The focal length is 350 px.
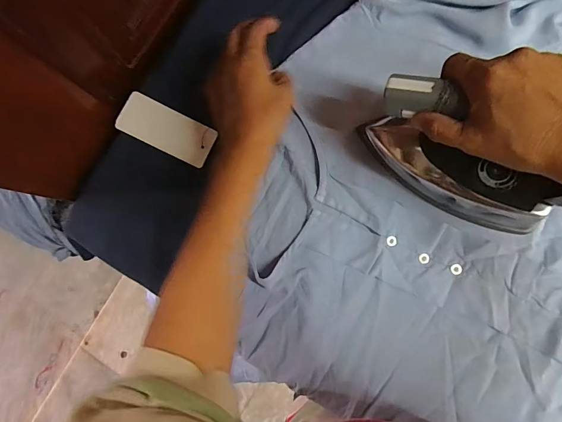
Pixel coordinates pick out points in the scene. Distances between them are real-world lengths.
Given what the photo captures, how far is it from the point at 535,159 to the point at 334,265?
20.2 cm

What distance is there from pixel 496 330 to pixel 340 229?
0.588 ft

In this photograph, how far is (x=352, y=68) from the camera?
15.57 inches

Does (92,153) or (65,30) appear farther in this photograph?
(92,153)

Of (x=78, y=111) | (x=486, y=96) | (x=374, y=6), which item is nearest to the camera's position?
(x=486, y=96)

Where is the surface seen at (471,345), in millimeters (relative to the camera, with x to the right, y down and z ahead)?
(188, 132, 348)

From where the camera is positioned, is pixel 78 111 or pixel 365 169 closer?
pixel 365 169

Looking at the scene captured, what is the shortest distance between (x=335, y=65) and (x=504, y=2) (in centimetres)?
17.8

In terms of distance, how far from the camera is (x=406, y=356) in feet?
1.161

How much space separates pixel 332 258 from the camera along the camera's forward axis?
37.1 centimetres

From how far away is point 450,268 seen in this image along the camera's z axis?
355mm

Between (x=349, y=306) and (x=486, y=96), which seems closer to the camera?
(x=486, y=96)

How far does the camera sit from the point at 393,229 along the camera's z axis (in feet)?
1.184

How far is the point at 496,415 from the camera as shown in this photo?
1.108 ft

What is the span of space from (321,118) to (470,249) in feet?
0.674

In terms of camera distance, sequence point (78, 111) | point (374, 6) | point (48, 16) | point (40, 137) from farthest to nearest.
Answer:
point (78, 111), point (40, 137), point (374, 6), point (48, 16)

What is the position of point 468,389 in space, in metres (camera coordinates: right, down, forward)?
(0.182, 0.173, 0.344)

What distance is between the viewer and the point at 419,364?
35.2cm

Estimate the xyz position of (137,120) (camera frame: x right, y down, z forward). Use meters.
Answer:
(-0.167, -0.105, 0.411)

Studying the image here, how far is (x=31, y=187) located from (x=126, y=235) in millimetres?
121

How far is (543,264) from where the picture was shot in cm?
34.5

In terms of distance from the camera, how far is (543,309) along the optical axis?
342 mm

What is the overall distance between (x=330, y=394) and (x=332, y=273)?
0.121 metres
